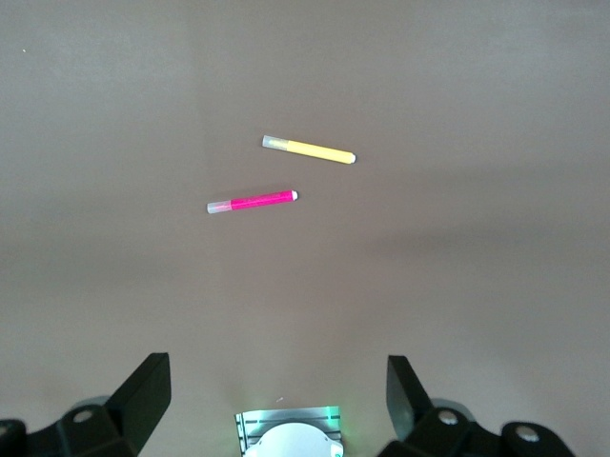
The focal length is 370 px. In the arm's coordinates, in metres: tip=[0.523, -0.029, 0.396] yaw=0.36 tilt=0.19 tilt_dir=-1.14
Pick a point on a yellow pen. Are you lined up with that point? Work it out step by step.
Yellow pen: pixel (307, 150)
Where the gripper would land: (292, 187)
Offset right in the picture ≈ 0.022 m
Offset up in the picture ≈ 0.054 m
Picture right, in the arm's axes = (cos(yaw), sin(yaw)) = (cos(0.36), sin(0.36)) = (0.936, 0.352)
Picture up, in the arm's axes = (-sin(yaw), cos(yaw)) = (-0.352, 0.936)
Move = offset right * picture right + offset up * picture up = 0.022 * (0.936, 0.352) + 0.054 * (-0.352, 0.936) = (0.002, 0.058) m
Goal = tip + move = (0.523, -0.029) + (0.002, 0.058) = (0.525, 0.029) m
Length of the move = sqrt(0.002^2 + 0.058^2) = 0.058 m
Lined up (within 0.02 m)? 0.058 >= 0.02, so no
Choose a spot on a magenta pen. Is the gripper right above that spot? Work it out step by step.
Magenta pen: pixel (252, 202)
Where the gripper would land: (292, 187)
Offset right in the picture ≈ -0.061 m
Offset up in the picture ≈ -0.021 m
Picture right, in the arm's axes = (cos(yaw), sin(yaw)) = (cos(0.36), sin(0.36)) = (0.936, 0.352)
Picture up, in the arm's axes = (-sin(yaw), cos(yaw)) = (-0.352, 0.936)
Move = offset right * picture right + offset up * picture up = -0.061 * (0.936, 0.352) + (-0.021) * (-0.352, 0.936) = (-0.050, -0.041) m
Goal = tip + move = (0.523, -0.029) + (-0.050, -0.041) = (0.473, -0.070) m
Length of the move = sqrt((-0.050)^2 + (-0.041)^2) = 0.065 m
Lined up (within 0.02 m)? 0.065 >= 0.02, so no
